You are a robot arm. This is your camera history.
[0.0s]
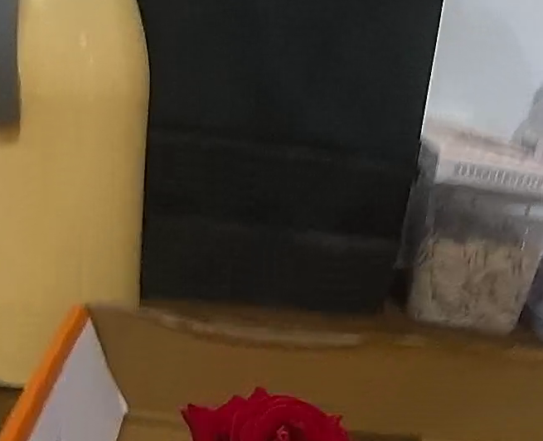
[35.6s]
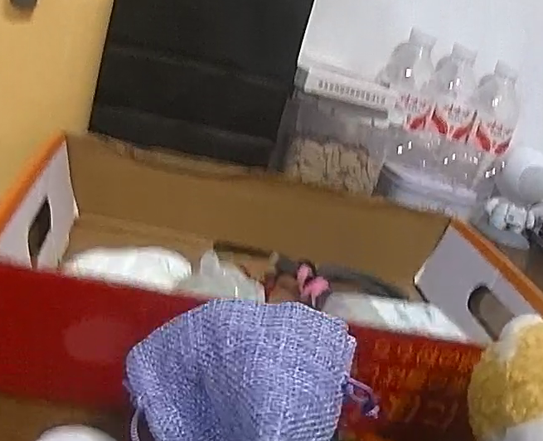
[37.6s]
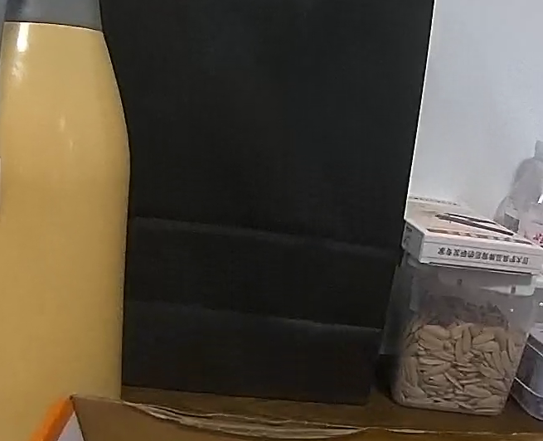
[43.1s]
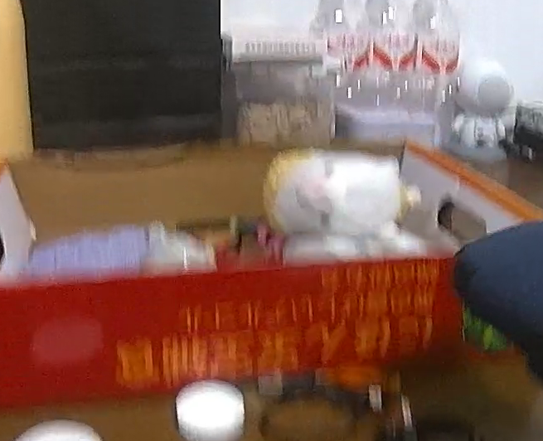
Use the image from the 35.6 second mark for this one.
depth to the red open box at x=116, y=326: 25.1 centimeters
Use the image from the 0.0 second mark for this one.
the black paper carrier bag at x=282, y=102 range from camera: 44.4 centimeters
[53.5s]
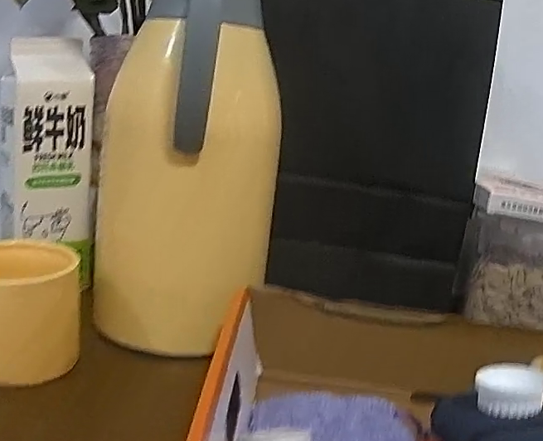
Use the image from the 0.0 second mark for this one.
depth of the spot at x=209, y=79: 44.2 centimeters
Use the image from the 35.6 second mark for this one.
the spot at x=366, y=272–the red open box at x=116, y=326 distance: 30.5 centimeters
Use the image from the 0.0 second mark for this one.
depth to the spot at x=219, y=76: 44.1 centimeters
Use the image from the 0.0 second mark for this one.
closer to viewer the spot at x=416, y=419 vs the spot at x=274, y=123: the spot at x=416, y=419
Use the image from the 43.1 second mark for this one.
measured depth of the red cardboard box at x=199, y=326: 26.8 centimeters
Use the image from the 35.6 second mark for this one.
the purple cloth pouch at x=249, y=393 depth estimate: 16.0 centimeters
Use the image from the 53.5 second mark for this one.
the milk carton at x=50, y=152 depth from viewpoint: 52.0 centimeters
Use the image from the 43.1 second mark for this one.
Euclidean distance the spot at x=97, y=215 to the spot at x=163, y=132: 18.1 centimeters
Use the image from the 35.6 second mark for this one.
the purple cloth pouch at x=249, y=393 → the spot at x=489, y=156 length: 68.3 centimeters
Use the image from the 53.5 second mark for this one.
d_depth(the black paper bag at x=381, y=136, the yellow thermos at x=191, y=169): 14.3 centimeters
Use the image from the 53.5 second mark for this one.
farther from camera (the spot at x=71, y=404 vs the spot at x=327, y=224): the spot at x=327, y=224
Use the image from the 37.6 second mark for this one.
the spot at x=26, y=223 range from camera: 28.9 centimeters
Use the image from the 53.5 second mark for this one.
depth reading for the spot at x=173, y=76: 41.9 centimeters
